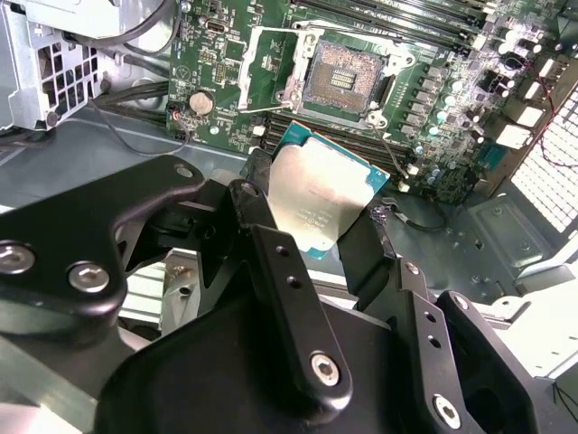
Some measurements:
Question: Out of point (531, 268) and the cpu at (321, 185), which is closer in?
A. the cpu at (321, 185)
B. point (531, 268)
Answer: A

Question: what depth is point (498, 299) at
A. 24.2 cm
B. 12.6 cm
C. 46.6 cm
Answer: A

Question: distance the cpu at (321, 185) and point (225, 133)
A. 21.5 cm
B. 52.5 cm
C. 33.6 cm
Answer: A

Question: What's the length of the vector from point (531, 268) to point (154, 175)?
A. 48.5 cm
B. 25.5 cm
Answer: B

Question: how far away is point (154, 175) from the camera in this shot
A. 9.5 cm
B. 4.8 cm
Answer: A

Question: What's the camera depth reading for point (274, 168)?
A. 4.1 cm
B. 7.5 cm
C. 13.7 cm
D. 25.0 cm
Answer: C

